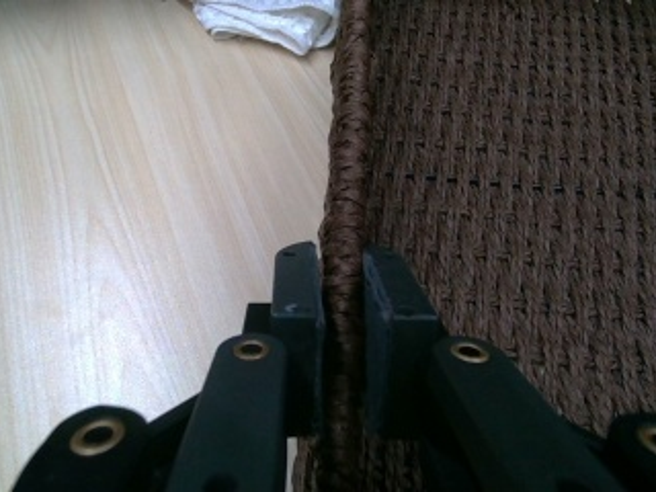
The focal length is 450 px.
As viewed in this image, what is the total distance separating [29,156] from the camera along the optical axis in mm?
235

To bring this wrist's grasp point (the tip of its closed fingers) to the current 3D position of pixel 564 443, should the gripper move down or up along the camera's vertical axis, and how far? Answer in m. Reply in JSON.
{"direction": "down", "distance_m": 0.017}

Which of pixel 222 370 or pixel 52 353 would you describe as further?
pixel 52 353

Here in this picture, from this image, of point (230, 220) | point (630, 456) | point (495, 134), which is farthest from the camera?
point (495, 134)

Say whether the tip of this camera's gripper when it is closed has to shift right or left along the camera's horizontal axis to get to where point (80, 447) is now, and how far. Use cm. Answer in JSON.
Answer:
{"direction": "left", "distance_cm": 3.0}

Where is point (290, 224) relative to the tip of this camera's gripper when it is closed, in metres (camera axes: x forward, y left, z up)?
(0.121, 0.020, 0.018)

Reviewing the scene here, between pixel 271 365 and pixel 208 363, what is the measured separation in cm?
14.1

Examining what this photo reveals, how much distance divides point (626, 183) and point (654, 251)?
0.043 metres

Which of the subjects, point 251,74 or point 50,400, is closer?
point 50,400

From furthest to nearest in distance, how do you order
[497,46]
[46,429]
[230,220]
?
[497,46], [230,220], [46,429]

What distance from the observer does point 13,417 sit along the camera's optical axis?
173mm

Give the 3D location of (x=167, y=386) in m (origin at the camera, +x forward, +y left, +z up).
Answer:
(0.187, 0.070, -0.061)

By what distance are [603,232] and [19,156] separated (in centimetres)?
31.9

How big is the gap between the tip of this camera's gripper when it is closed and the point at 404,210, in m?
0.130

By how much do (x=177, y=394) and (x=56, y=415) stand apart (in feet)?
0.164

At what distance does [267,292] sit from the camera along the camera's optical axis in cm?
21.7

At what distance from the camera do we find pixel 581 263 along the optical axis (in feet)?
0.768

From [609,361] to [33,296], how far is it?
0.267 metres

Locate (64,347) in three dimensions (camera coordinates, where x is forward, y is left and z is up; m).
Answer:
(0.189, 0.118, -0.046)

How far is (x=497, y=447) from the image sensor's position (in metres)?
0.054

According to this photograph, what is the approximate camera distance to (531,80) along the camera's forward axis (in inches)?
11.68

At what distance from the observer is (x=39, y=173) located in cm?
23.1

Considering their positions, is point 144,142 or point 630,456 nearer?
point 630,456

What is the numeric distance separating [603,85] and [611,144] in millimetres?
51

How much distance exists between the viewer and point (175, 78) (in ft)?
0.906

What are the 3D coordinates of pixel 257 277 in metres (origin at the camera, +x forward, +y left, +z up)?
(0.217, 0.035, -0.016)

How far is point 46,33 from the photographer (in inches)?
11.16
